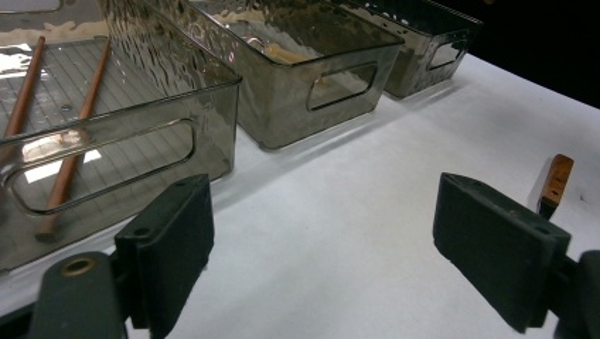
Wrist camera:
Tell me the distance between the point at (479, 68) and the point at (350, 75). (Unit: m) Answer: About 0.288m.
Which object lies further away from the lens, the point at (266, 174) or the point at (515, 110)? Answer: The point at (515, 110).
Distance of the point at (479, 68) from the lens in m? Answer: About 0.492m.
Is the distance from the camera to the point at (125, 209) greater than the distance to the point at (350, 75)? Answer: No.
What distance separates the point at (435, 40) from the camera in m? Answer: About 0.321m.
Distance of the point at (116, 167) from the lens in m? Answer: About 0.209m.
What is the direct line distance between the point at (515, 110) and the point at (435, 40) in m? Answer: About 0.174m.
Say how far the point at (125, 209) is from the point at (266, 174). (Unit: m) Answer: About 0.098m.
